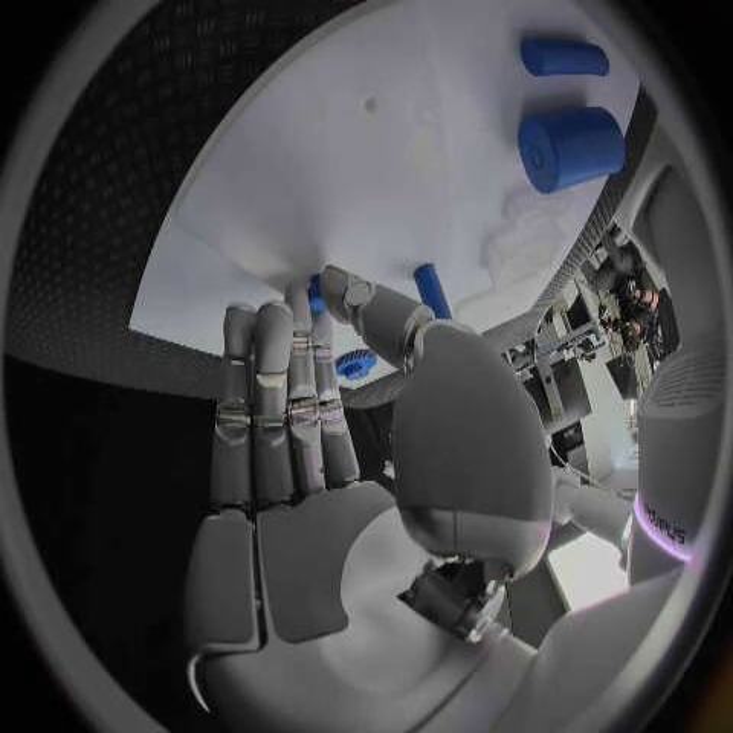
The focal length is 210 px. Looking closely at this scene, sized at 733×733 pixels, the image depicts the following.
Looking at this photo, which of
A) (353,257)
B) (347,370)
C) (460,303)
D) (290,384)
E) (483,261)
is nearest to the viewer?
(290,384)

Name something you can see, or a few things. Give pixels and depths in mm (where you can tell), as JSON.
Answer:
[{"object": "cylinders", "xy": [570, 145]}, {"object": "peg", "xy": [432, 289], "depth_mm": 123}]

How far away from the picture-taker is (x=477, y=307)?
0.722 ft

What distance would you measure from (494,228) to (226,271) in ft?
0.595

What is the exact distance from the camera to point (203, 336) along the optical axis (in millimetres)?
145

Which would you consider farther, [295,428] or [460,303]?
[460,303]

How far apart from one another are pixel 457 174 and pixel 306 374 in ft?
0.372

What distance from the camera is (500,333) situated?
386 millimetres

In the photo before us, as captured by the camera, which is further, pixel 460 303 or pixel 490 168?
pixel 460 303

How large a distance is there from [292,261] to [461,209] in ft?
0.340

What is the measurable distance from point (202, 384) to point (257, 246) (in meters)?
0.219

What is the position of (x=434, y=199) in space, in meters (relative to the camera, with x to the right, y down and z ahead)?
(0.040, -0.072, 0.093)

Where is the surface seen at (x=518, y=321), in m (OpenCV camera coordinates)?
(0.330, -0.072, 0.351)

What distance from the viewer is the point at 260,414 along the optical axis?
0.081m

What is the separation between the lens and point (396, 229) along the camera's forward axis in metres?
0.106

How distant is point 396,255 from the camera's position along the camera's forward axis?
12.3 cm

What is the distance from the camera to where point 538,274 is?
0.184 metres

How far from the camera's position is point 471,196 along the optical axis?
94 millimetres
